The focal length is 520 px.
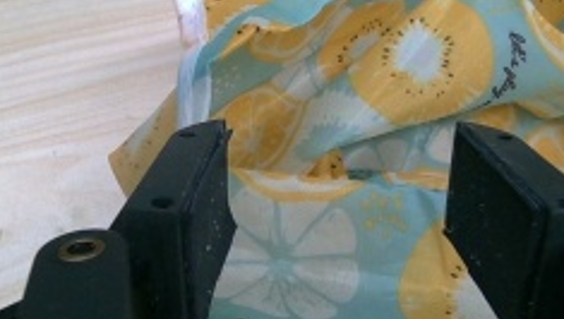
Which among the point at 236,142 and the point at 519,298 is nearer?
the point at 519,298

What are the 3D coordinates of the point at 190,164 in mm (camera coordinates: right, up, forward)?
(-16, -1, 91)

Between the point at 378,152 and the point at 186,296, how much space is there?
9.9cm

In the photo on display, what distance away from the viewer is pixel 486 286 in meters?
0.093

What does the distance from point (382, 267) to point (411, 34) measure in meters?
0.073

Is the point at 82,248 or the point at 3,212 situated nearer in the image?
the point at 82,248

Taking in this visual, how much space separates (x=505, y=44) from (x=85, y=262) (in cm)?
13.7

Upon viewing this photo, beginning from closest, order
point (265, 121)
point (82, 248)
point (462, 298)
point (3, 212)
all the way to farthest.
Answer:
point (82, 248) → point (462, 298) → point (265, 121) → point (3, 212)

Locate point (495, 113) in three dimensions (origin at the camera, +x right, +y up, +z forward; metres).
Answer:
(0.080, 0.017, 0.192)

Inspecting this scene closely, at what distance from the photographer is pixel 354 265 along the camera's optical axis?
13.2 centimetres

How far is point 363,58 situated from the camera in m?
0.159

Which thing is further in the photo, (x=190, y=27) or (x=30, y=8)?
(x=30, y=8)

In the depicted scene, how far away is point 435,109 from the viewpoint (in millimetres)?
155

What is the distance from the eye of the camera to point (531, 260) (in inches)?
3.08

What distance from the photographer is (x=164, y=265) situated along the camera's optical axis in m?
0.078

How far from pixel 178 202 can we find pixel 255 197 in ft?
0.191

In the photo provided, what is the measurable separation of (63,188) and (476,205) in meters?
0.159

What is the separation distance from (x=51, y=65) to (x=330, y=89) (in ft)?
0.430

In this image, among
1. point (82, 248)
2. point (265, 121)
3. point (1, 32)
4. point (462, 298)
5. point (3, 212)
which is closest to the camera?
point (82, 248)

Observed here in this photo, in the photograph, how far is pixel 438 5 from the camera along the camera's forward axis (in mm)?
161

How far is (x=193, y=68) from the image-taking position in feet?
0.415

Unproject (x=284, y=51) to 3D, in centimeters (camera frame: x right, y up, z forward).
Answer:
(0.1, 2.9, 13.9)

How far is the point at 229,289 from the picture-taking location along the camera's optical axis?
120mm
